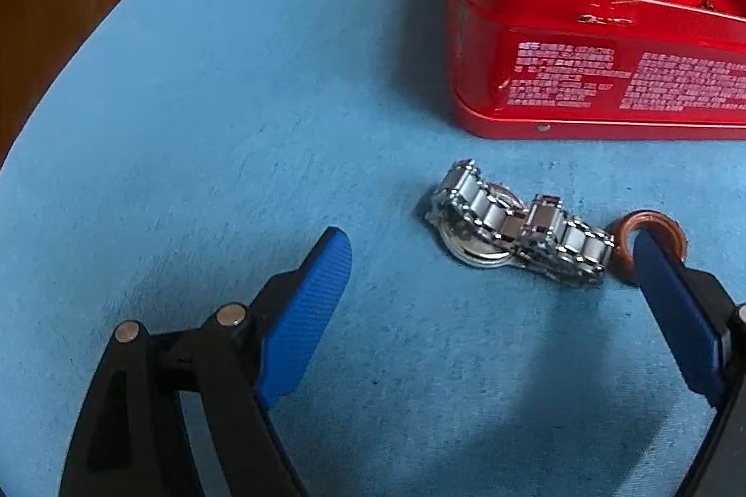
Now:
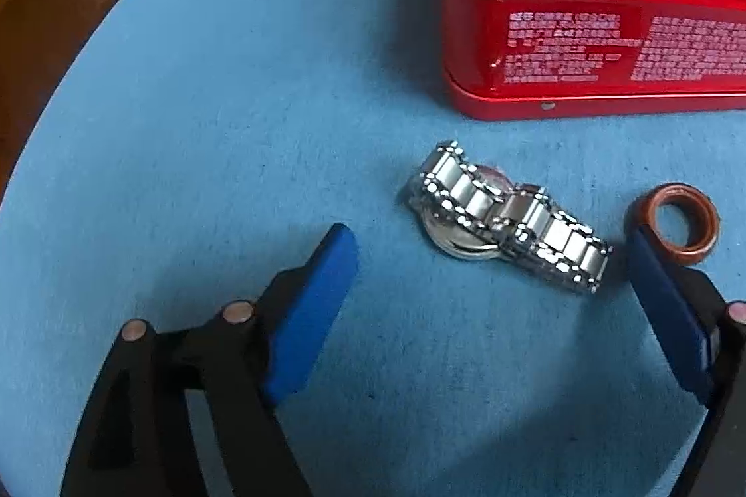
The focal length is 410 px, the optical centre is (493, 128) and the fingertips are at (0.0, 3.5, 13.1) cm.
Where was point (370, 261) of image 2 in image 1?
[375, 264]
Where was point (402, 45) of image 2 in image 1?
[408, 64]
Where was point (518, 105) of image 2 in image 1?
[518, 126]
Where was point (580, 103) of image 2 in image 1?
[573, 127]
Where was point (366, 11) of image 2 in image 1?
[373, 30]
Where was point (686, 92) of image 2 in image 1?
[668, 122]
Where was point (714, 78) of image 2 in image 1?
[694, 110]
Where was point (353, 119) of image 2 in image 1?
[362, 132]
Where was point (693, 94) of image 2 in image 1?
[675, 123]
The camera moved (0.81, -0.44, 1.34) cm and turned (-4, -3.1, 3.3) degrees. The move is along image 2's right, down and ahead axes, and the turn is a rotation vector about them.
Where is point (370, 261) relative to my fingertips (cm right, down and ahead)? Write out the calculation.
Same point in image 1: (375, 264)
Lens distortion: small
With the camera's turn undone = (375, 264) rotated by (4, 3.1, -3.3) degrees = (408, 237)
Parallax in x = 408 - 370 = 38 px
Pixels from centre = 408 - 493 = -85 px
Depth = (focal length * move right - pixels from centre * move ahead) / parallax = (410 * 0.81 - (-85) * 1.34) / 38 = (332.1 - (-113.9)) / 38 = 446 / 38 = 11.7 cm
Right of the camera ≈ -3.8 cm
Down from the camera ≈ 4.1 cm
From the fingertips = (right, down, depth) - fingertips = (-3.8, 4.1, 11.7) - (0.0, 3.5, 13.1) = (-3.8, 0.6, -1.4) cm
Would the fingertips close on that exact spot? maybe
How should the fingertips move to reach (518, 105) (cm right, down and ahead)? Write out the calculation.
Same point in image 1: (518, 126)
Lens distortion: small
With the camera's turn undone = (518, 126) rotated by (4, 3.1, -3.3) degrees = (539, 95)
Parallax in x = 539 - 518 = 21 px
Pixels from centre = 539 - 493 = 46 px
Depth = (focal length * move right - pixels from centre * move ahead) / parallax = (410 * 0.81 - 46 * 1.34) / 21 = (332.1 - 61.64) / 21 = 270.46 / 21 = 12.9 cm
Right of the camera = (x - centre x) * depth / focal length = (518 - 493) * 12.9 / 410 = 0.8 cm
Down from the camera = (y - centre y) * depth / focal length = (105 - 128) * 12.9 / 410 = -0.7 cm
From the fingertips = (right, down, depth) - fingertips = (0.8, -0.7, 12.9) - (0.0, 3.5, 13.1) = (0.8, -4.2, -0.2) cm
Would the fingertips close on that exact spot? no
